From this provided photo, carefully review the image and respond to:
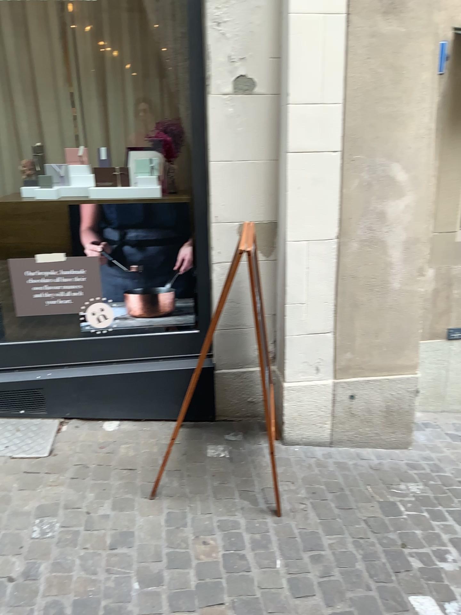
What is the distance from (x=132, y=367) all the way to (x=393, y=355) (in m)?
1.38

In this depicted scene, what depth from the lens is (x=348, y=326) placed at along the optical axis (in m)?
2.58

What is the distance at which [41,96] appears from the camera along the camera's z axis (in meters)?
2.89

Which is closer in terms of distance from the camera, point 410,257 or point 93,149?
point 410,257

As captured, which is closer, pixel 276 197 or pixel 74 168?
pixel 276 197

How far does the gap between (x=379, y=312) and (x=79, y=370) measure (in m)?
1.59

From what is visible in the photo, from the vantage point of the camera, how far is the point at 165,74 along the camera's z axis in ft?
9.68

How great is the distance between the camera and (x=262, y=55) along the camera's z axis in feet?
7.65

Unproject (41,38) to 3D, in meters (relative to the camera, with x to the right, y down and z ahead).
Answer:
(-1.03, -1.43, 2.79)

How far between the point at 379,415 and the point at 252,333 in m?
0.81

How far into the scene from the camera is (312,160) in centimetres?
236

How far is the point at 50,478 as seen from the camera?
7.37 ft

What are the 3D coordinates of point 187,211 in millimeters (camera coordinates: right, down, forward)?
(-214, -452, 2586)

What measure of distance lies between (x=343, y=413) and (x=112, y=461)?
1202 millimetres

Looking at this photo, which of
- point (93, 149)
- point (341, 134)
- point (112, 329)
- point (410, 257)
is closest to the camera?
point (341, 134)

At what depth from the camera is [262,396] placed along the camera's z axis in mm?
2371

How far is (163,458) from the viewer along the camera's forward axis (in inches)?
93.0

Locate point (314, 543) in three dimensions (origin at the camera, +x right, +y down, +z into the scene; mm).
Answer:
(342, 974, 2055)

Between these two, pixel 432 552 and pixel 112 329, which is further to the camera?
pixel 112 329

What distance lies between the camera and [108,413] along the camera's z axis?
2.72 metres

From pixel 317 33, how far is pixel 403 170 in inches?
28.5

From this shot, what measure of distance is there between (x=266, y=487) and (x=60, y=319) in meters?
1.38

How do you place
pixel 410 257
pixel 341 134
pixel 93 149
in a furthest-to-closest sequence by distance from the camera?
pixel 93 149 → pixel 410 257 → pixel 341 134
